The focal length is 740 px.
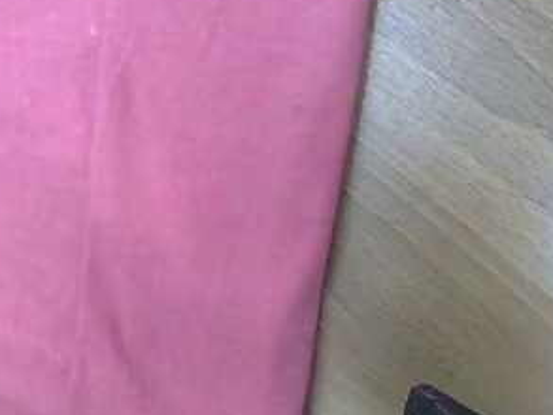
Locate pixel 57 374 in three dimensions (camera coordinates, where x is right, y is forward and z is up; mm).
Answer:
(-80, 262, -61)

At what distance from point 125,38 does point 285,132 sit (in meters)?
0.07

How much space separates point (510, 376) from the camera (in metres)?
0.22

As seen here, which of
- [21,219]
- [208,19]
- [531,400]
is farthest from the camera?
[21,219]

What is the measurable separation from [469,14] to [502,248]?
68mm

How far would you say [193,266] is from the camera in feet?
0.81

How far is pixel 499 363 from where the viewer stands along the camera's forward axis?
0.22 m

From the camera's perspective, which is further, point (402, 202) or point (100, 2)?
point (100, 2)

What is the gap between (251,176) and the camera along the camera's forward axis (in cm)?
24.2

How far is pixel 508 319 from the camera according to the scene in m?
0.22

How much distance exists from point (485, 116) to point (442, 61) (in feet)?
0.07

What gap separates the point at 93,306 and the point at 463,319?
126mm

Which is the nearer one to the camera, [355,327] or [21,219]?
[355,327]

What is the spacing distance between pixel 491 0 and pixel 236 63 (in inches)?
3.04

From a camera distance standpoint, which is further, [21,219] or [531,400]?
[21,219]

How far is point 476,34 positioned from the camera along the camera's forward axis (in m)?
0.23

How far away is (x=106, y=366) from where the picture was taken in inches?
10.08

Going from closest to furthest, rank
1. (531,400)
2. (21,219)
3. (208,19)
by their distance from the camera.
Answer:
(531,400), (208,19), (21,219)

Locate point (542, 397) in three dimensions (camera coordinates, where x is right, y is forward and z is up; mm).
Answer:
(77, 216, -55)

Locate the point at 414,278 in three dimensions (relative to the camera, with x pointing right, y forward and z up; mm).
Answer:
(42, 228, -22)

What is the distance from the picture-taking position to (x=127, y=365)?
10.00 inches

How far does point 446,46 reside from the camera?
9.02 inches

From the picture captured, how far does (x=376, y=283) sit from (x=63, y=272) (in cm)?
11.2
